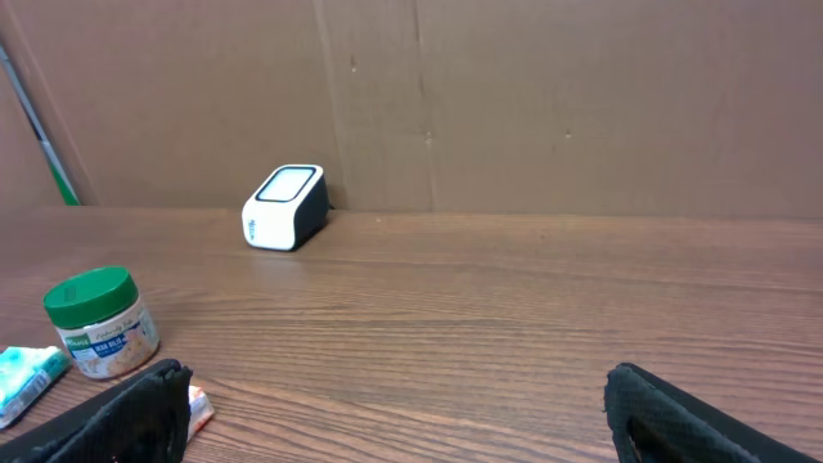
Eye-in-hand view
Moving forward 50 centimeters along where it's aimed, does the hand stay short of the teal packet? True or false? false
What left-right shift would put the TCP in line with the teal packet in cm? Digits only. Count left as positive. 33.4
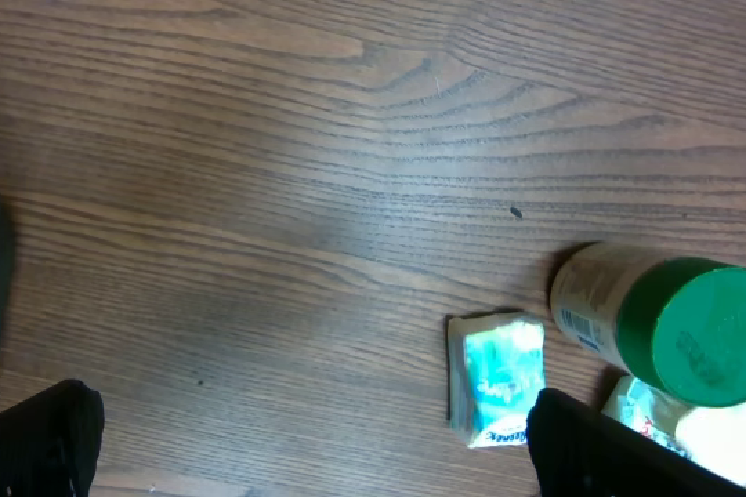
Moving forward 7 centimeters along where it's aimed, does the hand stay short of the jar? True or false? true
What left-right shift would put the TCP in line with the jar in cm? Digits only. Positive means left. -15.3
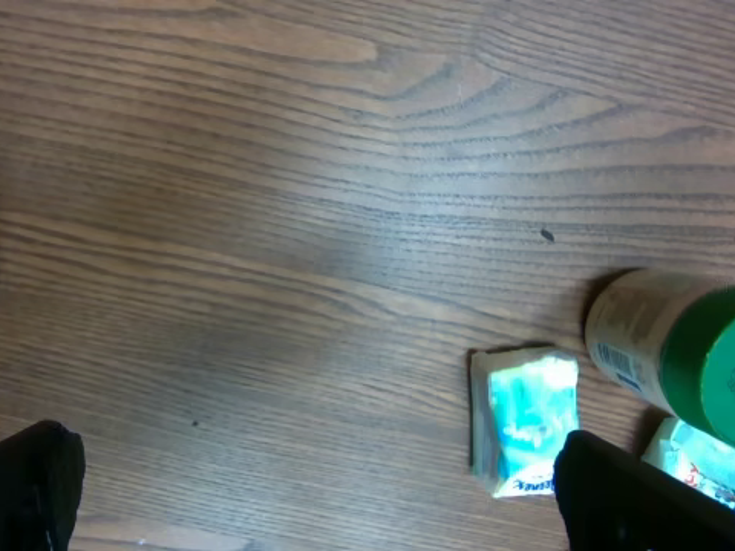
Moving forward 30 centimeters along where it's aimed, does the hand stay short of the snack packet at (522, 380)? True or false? false
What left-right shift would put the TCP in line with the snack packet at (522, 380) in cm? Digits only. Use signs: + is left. -10.5
